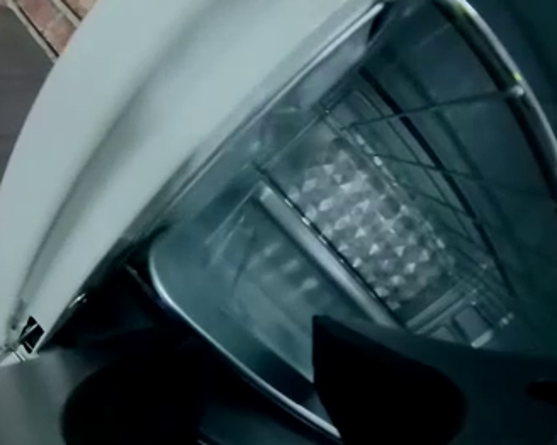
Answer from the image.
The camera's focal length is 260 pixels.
- So how far away from us is the dimpled panel seen at [367, 213] in this picture? Tell me briefly.
- Maybe 29.0 centimetres.
- Check whether the distance from the camera to the surface at [58, 28] exceeds 48 centimetres. Return a boolean.
- false
- how far away is the surface at [192, 5] from the camera in this shot
Tell me briefly.
- Around 2.7 centimetres.
- What's the distance from my viewpoint to the surface at [418, 270]? Answer in a sentence.
- It's about 31.4 centimetres away.
- does the surface at [80, 5] exceed 9 centimetres in distance from the camera
Return a boolean.
- true
- Say whether the surface at [304, 138] is located less than 55 centimetres from the camera that shot this. Return a boolean.
- true
